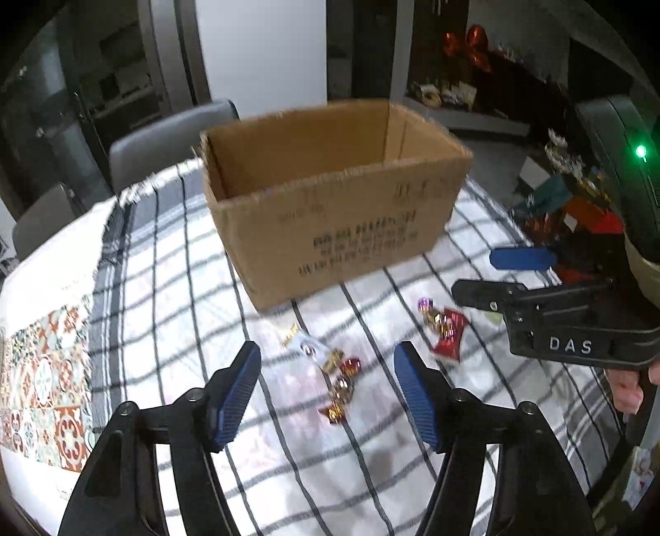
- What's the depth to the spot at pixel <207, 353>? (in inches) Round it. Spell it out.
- ten inches
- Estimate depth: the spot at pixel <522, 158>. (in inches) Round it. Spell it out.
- eighty-two inches
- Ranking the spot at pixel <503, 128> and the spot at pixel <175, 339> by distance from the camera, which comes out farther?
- the spot at pixel <503, 128>
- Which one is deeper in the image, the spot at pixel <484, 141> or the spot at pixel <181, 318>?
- the spot at pixel <484, 141>
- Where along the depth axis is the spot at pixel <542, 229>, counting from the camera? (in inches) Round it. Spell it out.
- sixteen inches
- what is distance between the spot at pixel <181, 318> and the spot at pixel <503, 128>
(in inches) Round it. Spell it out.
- one hundred thirty-three inches
